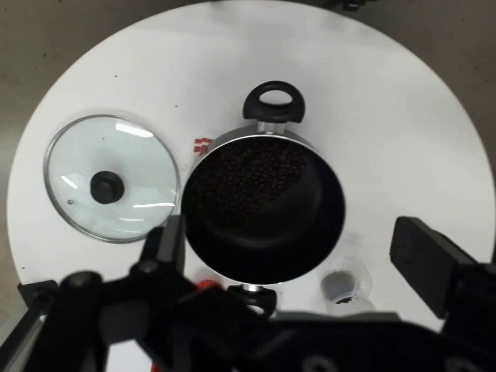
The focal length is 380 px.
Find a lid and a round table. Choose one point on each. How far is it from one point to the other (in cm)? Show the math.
Lid: pixel (107, 183), depth ≈ 62.9 cm
Round table: pixel (401, 134), depth ≈ 61.9 cm
Gap in the image plane ≈ 48.9 cm
Depth gap = 62.9 − 61.9 = 1.0 cm
Straight-line distance = √(gap in the image plane² + depth gap²) = √(48.9² + 1.0²) = 48.9 cm
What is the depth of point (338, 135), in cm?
62.8
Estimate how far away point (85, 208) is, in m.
0.71
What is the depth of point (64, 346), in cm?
8.6
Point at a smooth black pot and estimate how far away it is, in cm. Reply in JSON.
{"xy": [285, 222], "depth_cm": 66.1}
